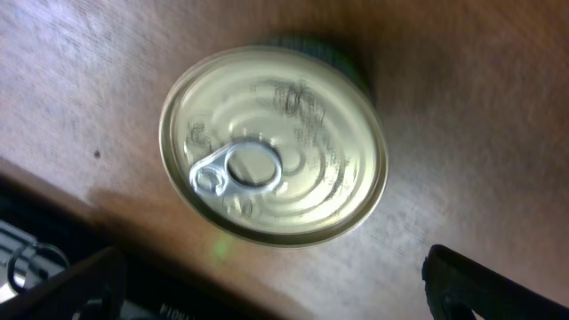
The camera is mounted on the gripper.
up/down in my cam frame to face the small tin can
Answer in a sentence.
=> Camera frame says up.
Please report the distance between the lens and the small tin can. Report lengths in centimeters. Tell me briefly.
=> 9.1 centimeters.
